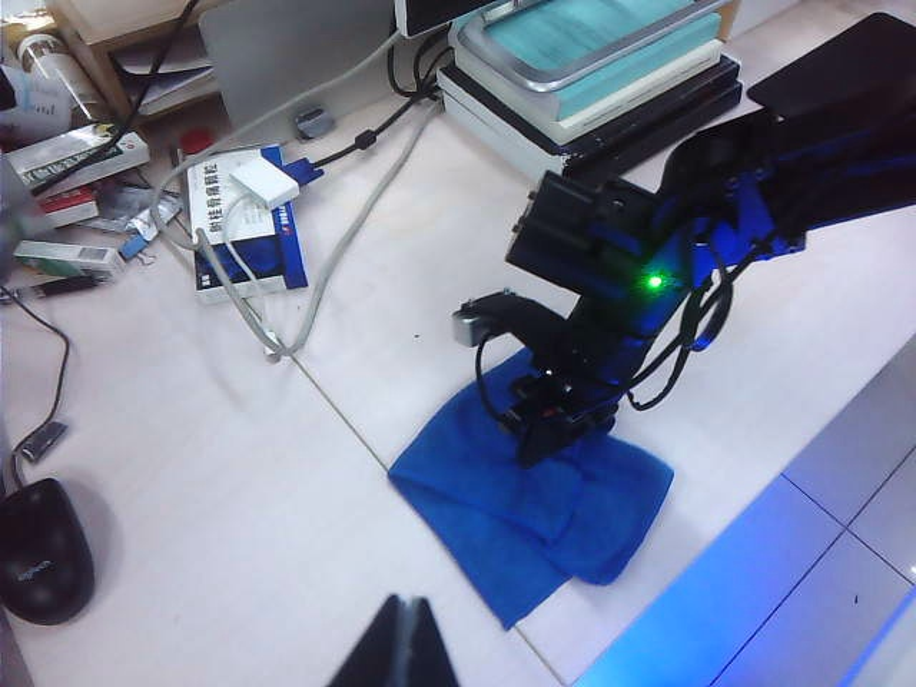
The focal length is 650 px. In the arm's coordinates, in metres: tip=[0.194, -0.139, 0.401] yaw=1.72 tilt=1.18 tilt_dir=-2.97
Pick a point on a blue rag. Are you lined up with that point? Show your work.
Blue rag: at (523, 530)
Spot straight below the gripper: below the picture
Error right in the picture ~ 0.031 m
Error up in the picture ~ 0.166 m
Picture right, in the arm's axes = (cos(yaw), sin(yaw)) = (cos(1.72), sin(1.72)) = (-0.149, 0.989)
Picture up, in the arm's axes = (-sin(yaw), cos(yaw)) = (-0.989, -0.149)
Move = error right * picture right + error up * picture up = 0.031 * (-0.149, 0.989) + 0.166 * (-0.989, -0.149) = (-0.169, 0.006) m
Goal = tip + move = (0.194, -0.139) + (-0.169, 0.006) = (0.025, -0.133) m
Length of the move = sqrt((-0.169)**2 + 0.006**2) = 0.169 m
Lined up (within 0.02 m)? 0.169 >= 0.02, so no
